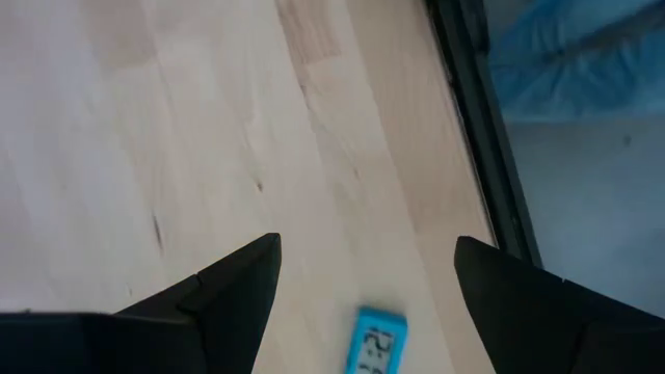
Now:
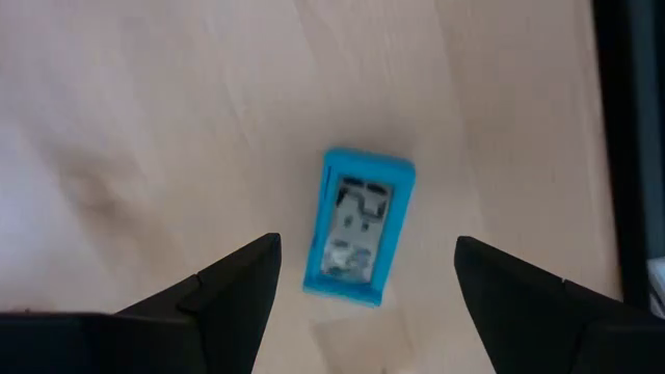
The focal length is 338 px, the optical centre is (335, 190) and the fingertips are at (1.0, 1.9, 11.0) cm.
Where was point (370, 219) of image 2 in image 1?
[382, 351]
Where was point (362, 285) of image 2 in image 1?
out of view
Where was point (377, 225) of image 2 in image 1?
[386, 355]
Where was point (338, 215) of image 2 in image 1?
[364, 348]
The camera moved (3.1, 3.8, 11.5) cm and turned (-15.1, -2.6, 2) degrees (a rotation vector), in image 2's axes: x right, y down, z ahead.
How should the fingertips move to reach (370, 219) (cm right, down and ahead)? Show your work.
Same point in image 1: (382, 351)
Lens distortion: small, but the shift is too small to rely on once the turn is undone
Estimated depth ≈ 13.5 cm
Right of the camera = (x − centre x) × depth ÷ focal length = (370 − 335) × 13.5 ÷ 338 = 1.4 cm
Down from the camera = (y − centre y) × depth ÷ focal length = (219 − 190) × 13.5 ÷ 338 = 1.2 cm
Offset = (right, down, depth) − fingertips = (1.4, 1.2, 13.5) − (1.0, 1.9, 11.0) = (0.4, -0.7, 2.5) cm
Between the fingers? no
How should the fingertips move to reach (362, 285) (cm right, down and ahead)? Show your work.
Same point in image 1: out of view, so can't triangulate
Estimated depth ≈ 14.6 cm
Right of the camera = (x − centre x) × depth ÷ focal length = (362 − 335) × 14.6 ÷ 338 = 1.2 cm
Down from the camera = (y − centre y) × depth ÷ focal length = (285 − 190) × 14.6 ÷ 338 = 4.1 cm
Offset = (right, down, depth) − fingertips = (1.2, 4.1, 14.6) − (1.0, 1.9, 11.0) = (0.2, 2.2, 3.6) cm
Between the fingers? no
